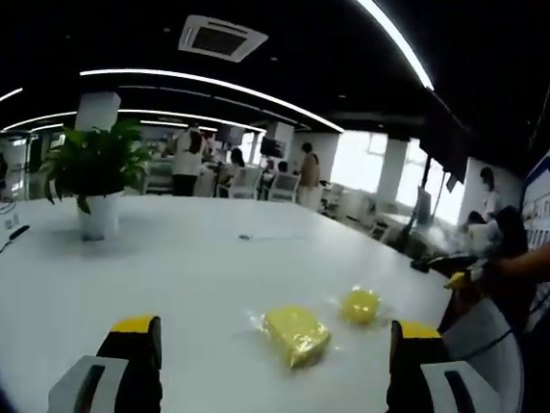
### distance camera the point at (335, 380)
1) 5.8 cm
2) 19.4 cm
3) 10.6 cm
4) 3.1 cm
2) 19.4 cm

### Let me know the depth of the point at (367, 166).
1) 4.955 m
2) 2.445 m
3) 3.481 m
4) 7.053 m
1) 4.955 m

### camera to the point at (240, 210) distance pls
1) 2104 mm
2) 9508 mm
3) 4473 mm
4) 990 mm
4) 990 mm

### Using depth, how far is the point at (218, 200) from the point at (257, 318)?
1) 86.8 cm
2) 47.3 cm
1) 86.8 cm

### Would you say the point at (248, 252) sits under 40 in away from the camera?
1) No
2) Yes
2) Yes

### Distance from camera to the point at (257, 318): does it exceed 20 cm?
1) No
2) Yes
2) Yes

